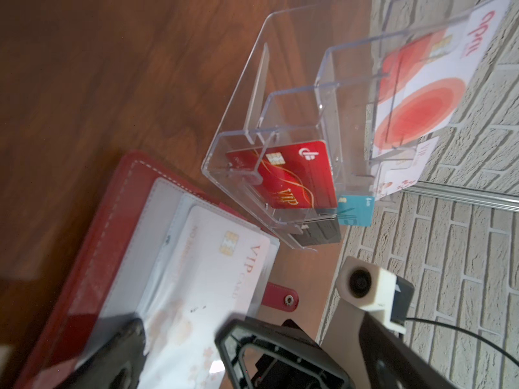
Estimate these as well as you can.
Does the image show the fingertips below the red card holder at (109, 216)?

Yes.

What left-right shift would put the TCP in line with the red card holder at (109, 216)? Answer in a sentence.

Relative to the jaws, the side-to-side position of the red card holder at (109, 216) is 1.9 inches to the left.

